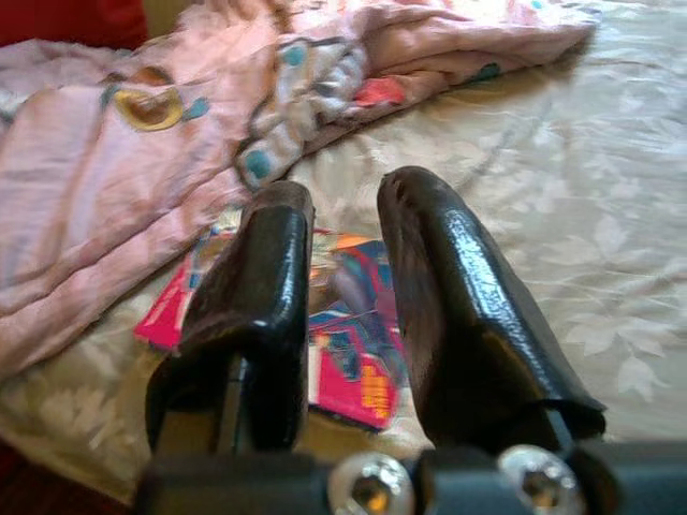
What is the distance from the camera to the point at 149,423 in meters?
0.07

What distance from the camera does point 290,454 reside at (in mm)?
57

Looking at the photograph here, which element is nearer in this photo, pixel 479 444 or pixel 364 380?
pixel 479 444

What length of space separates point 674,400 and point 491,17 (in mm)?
550

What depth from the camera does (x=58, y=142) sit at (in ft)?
1.35

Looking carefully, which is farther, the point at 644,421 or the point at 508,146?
the point at 508,146

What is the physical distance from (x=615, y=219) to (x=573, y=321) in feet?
0.41

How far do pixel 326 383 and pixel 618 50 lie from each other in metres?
0.58

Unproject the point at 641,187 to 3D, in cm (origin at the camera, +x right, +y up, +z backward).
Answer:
(28.2, 6.5, -40.2)

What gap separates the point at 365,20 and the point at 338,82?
88 mm

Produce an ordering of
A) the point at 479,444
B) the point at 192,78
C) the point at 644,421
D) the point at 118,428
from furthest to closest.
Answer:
the point at 192,78 > the point at 118,428 > the point at 644,421 > the point at 479,444

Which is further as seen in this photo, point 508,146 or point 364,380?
point 508,146

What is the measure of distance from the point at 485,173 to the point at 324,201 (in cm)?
16.5

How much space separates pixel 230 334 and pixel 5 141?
0.45 metres

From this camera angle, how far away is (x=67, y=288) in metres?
0.35

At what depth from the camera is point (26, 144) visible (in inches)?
15.62

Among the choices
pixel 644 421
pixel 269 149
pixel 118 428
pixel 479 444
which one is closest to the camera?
pixel 479 444

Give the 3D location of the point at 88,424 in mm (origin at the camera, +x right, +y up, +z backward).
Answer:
(-195, -129, -333)

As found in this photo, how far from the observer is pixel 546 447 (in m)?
0.07

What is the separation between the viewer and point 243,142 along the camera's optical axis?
428 millimetres

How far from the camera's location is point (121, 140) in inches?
16.97

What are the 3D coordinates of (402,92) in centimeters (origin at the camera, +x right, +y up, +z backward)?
(7.0, 19.0, -49.8)

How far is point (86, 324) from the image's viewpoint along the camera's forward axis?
34.6cm
